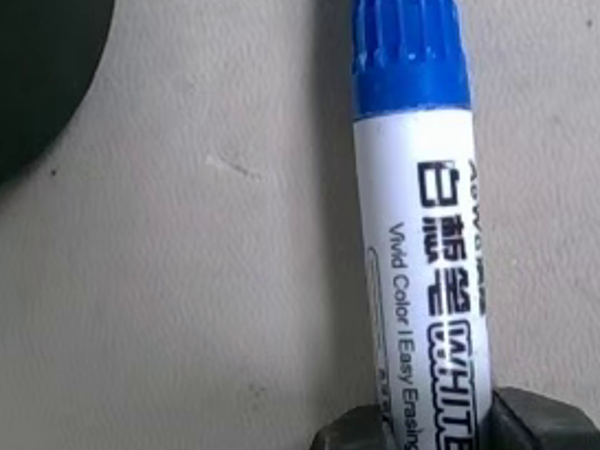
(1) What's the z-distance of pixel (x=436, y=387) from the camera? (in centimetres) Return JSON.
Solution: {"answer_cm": 9.2}
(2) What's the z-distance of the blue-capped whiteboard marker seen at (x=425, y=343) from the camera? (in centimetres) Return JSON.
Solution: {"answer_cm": 9.2}
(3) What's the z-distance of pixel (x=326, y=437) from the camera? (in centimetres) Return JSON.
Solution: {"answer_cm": 8.5}
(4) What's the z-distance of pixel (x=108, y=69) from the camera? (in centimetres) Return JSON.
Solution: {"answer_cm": 11.4}
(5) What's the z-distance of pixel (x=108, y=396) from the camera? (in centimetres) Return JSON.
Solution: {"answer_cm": 11.6}
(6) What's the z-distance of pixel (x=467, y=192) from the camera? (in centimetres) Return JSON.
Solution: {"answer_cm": 9.4}
